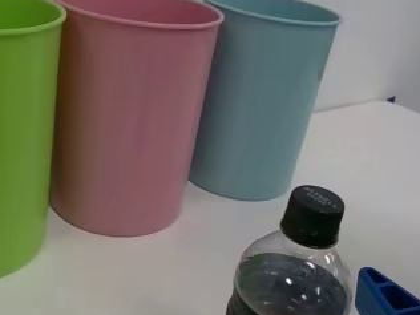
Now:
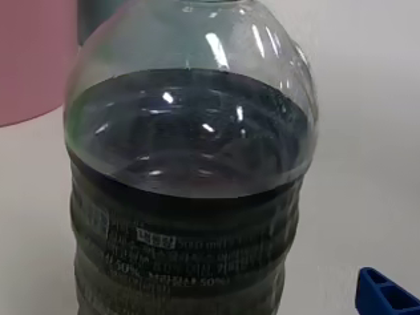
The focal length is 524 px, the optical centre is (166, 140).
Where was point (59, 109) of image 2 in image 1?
[169, 227]
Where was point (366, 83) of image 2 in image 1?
[389, 232]
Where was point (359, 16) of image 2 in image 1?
[391, 169]
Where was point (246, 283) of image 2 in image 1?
out of view
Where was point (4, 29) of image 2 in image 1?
[150, 177]
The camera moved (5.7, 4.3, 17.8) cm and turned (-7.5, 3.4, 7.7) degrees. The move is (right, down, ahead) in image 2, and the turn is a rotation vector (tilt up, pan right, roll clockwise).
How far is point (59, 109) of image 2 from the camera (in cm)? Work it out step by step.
In image 1: (169, 227)
Lens distortion: small
Corrected for the turn = (169, 227) rotated by (7.5, -3.4, -7.7) degrees = (145, 159)
Disparity in x = 145 - 59 = 86 px
Pixels from centre = 145 - 166 = -21 px
Depth = (focal length * move right - pixels from centre * move ahead) / disparity = (524 * 5.7 - (-21) * 17.8) / 86 = (2986.8 - (-373.8)) / 86 = 3360.6 / 86 = 39.1 cm
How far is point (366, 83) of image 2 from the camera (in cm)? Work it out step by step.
In image 1: (389, 232)
Lens distortion: small
Corrected for the turn = (389, 232) rotated by (7.5, -3.4, -7.7) degrees = (356, 134)
Disparity in y = 134 - 83 = 51 px
Pixels from centre = 134 - 140 = -6 px
Depth = (focal length * move down - pixels from centre * move ahead) / disparity = (524 * 4.3 - (-6) * 17.8) / 51 = (2253.2 - (-106.8)) / 51 = 2360 / 51 = 46.3 cm
